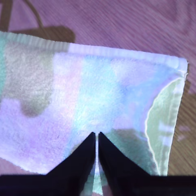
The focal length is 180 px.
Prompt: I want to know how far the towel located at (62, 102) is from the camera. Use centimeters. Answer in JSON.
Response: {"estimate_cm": 16.9}

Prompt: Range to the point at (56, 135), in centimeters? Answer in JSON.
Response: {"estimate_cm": 16.7}

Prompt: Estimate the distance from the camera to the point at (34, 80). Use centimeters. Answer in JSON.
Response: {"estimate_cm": 17.4}

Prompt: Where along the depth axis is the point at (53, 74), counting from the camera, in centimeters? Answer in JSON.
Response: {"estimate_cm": 17.0}

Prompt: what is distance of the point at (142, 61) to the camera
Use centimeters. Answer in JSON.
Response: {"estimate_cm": 16.1}

